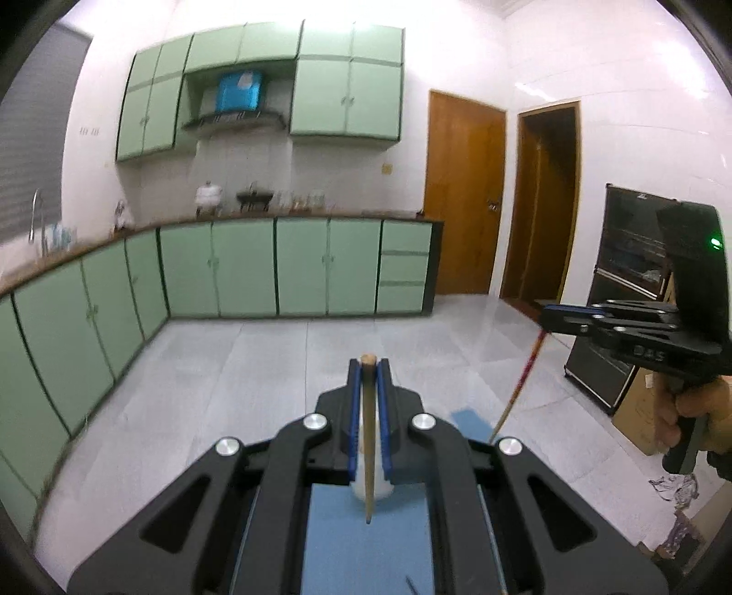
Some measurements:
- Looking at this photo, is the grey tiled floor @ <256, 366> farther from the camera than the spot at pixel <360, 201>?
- no
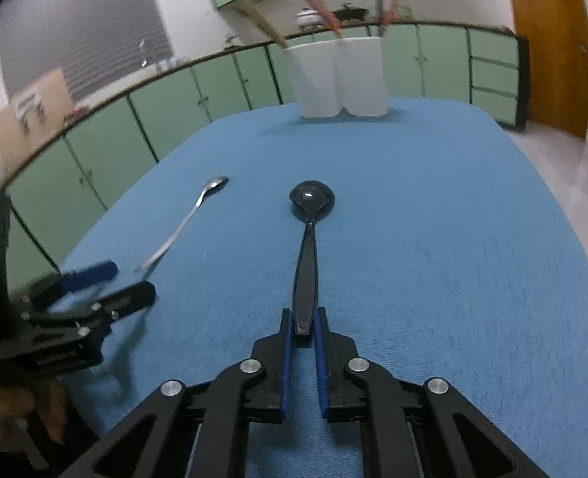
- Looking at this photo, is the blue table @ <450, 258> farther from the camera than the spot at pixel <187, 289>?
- no
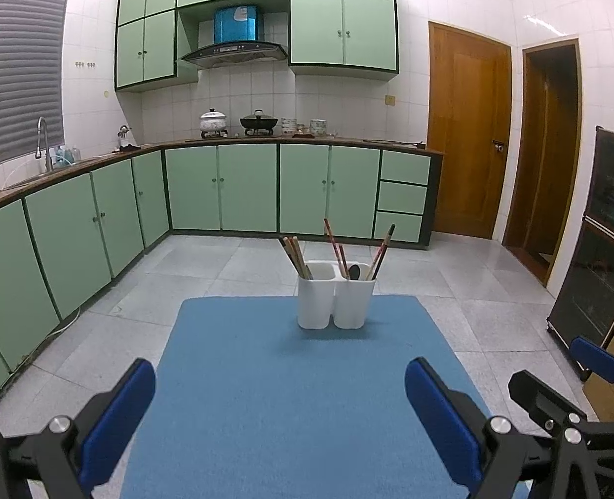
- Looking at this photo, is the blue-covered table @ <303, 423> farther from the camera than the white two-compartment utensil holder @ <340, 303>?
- no
